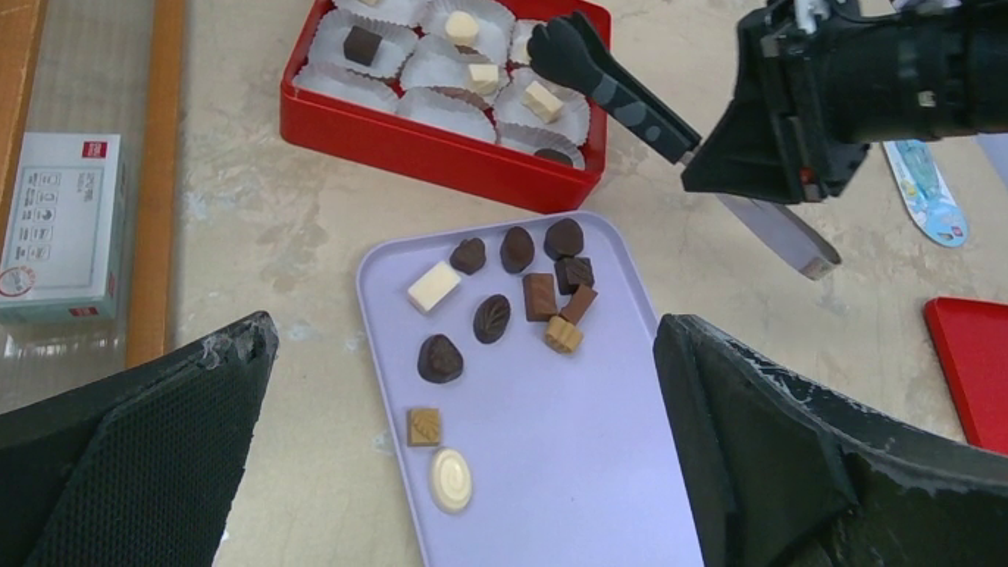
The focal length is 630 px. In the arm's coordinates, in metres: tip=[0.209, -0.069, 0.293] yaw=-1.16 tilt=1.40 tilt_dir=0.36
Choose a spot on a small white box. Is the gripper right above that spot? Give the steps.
Small white box: at (59, 284)
Spot straight below the gripper: (362, 503)
Gap right in the picture ≈ -0.180 m
Gap up in the picture ≈ 0.094 m
Picture right, in the arm's axes = (cos(yaw), sin(yaw)) = (cos(-1.16), sin(-1.16)) = (0.399, -0.917)
Picture up, in the arm's axes = (-sin(yaw), cos(yaw)) = (0.917, 0.399)
Move = gap right × picture right + gap up × picture up = -0.180 × (0.399, -0.917) + 0.094 × (0.917, 0.399) = (0.014, 0.203) m
New position = tip + move = (0.209, -0.069) + (0.014, 0.203) = (0.223, 0.134) m
Length of the move = √(0.014² + 0.203²) = 0.203 m
Lined up (within 0.02 m)? 0.203 ≥ 0.02, so no
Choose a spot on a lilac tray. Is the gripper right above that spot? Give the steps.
Lilac tray: at (556, 428)
Spot straight below the gripper: (362, 503)
Gap right in the picture ≈ 0.125 m
Gap up in the picture ≈ 0.054 m
Picture right, in the arm's axes = (cos(yaw), sin(yaw)) = (cos(-1.16), sin(-1.16)) = (0.399, -0.917)
Picture up, in the arm's axes = (-sin(yaw), cos(yaw)) = (0.917, 0.399)
Move = gap right × picture right + gap up × picture up = 0.125 × (0.399, -0.917) + 0.054 × (0.917, 0.399) = (0.099, -0.093) m
New position = tip + move = (0.209, -0.069) + (0.099, -0.093) = (0.308, -0.162) m
Length of the move = √(0.099² + (-0.093)²) = 0.136 m
Lined up (within 0.02 m)? 0.136 ≥ 0.02, so no
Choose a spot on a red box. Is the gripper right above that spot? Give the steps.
Red box: at (362, 134)
Spot straight below the gripper: (362, 503)
Gap right in the picture ≈ -0.035 m
Gap up in the picture ≈ 0.244 m
Picture right, in the arm's axes = (cos(yaw), sin(yaw)) = (cos(-1.16), sin(-1.16)) = (0.399, -0.917)
Picture up, in the arm's axes = (-sin(yaw), cos(yaw)) = (0.917, 0.399)
Move = gap right × picture right + gap up × picture up = -0.035 × (0.399, -0.917) + 0.244 × (0.917, 0.399) = (0.210, 0.129) m
New position = tip + move = (0.209, -0.069) + (0.210, 0.129) = (0.419, 0.060) m
Length of the move = √(0.210² + 0.129²) = 0.246 m
Lined up (within 0.02 m)? 0.246 ≥ 0.02, so no
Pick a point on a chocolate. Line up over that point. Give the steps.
Chocolate: at (440, 362)
Spot straight below the gripper: (362, 503)
Gap right in the picture ≈ 0.038 m
Gap up in the picture ≈ 0.087 m
Picture right, in the arm's axes = (cos(yaw), sin(yaw)) = (cos(-1.16), sin(-1.16)) = (0.399, -0.917)
Picture up, in the arm's axes = (-sin(yaw), cos(yaw)) = (0.917, 0.399)
Move = gap right × picture right + gap up × picture up = 0.038 × (0.399, -0.917) + 0.087 × (0.917, 0.399) = (0.095, 0.000) m
New position = tip + move = (0.209, -0.069) + (0.095, 0.000) = (0.304, -0.069) m
Length of the move = √(0.095² + 0.000²) = 0.095 m
Lined up before the move (within 0.02 m)? 0.095 ≥ 0.02, so no
